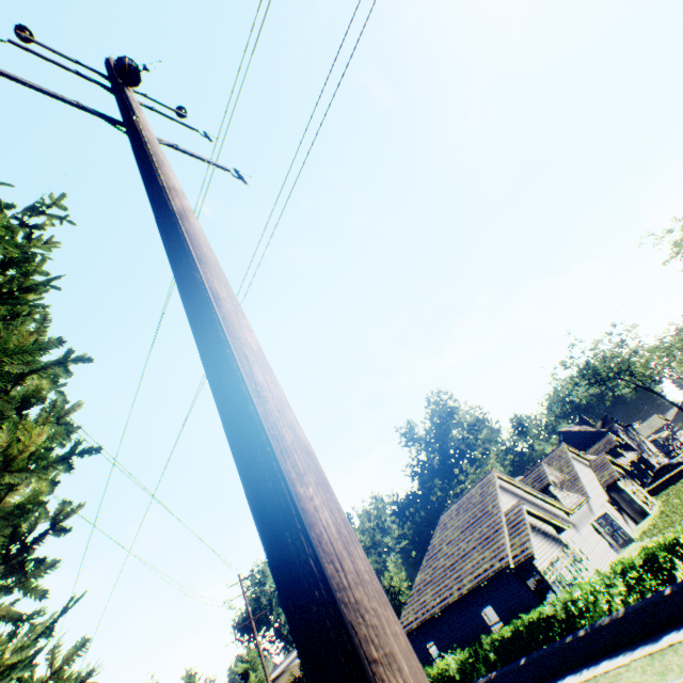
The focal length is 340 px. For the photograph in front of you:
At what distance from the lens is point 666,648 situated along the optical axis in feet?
32.0

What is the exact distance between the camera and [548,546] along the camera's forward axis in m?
18.4

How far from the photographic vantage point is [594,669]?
1131 cm

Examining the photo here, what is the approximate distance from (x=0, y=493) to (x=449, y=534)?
25871 mm

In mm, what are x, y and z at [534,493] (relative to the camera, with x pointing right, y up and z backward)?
(13203, -10423, -23406)

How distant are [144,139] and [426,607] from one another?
2613 centimetres

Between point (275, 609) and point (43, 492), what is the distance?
87.4 m

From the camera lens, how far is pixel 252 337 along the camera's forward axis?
1.24 meters

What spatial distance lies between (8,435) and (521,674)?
19.7 metres

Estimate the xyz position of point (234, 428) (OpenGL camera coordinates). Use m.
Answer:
(-0.31, -0.25, -0.98)

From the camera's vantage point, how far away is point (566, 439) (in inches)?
2029

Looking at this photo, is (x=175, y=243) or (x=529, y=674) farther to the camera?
(x=529, y=674)

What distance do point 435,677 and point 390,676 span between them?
23.5 meters

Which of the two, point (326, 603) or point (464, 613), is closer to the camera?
point (326, 603)

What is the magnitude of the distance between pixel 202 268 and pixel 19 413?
8.17ft

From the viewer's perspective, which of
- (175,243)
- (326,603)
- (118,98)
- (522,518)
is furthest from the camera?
(522,518)

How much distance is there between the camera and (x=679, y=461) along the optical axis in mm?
36625

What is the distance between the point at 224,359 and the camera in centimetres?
112

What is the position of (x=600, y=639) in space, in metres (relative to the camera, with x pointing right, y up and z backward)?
(9.09, -10.48, -12.00)

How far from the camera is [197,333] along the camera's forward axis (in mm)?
1251

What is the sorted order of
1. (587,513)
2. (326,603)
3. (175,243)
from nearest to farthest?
(326,603) → (175,243) → (587,513)

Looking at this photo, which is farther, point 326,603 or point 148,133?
point 148,133

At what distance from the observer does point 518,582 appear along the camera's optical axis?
55.6 feet
